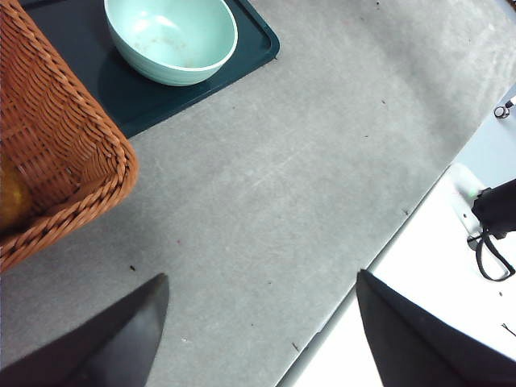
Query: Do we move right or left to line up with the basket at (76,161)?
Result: left
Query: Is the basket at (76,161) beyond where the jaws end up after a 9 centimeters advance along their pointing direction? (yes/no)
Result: yes
